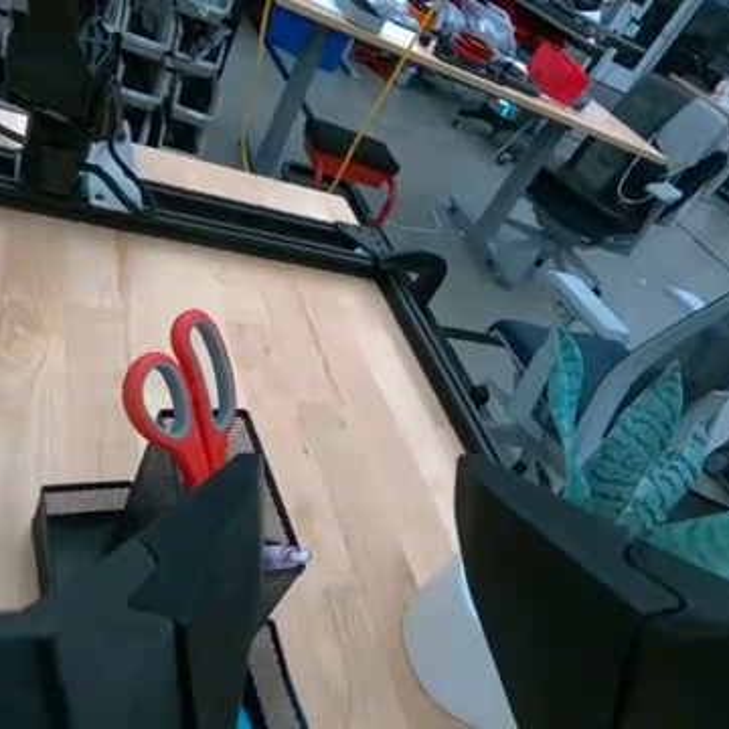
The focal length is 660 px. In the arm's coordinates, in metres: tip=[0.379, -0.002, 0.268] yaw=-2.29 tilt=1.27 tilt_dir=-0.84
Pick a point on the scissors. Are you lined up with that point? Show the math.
Scissors: at (179, 406)
Where the gripper would land if lowered vertically: below the image
Offset right in the image ~ -0.013 m
Offset up in the image ~ 0.167 m
Image right, in the arm's axes = (cos(yaw), sin(yaw)) = (cos(-2.29), sin(-2.29)) = (-0.659, -0.752)
Image up, in the arm's axes = (-sin(yaw), cos(yaw)) = (0.752, -0.659)
Move = offset right * image right + offset up * image up = -0.013 * (-0.659, -0.752) + 0.167 * (0.752, -0.659) = (0.134, -0.100) m
New position = tip + move = (0.379, -0.002) + (0.134, -0.100) = (0.513, -0.102) m
Distance to move = sqrt(0.134**2 + (-0.100)**2) = 0.167 m
Lined up (within 0.02 m)? 0.167 >= 0.02, so no
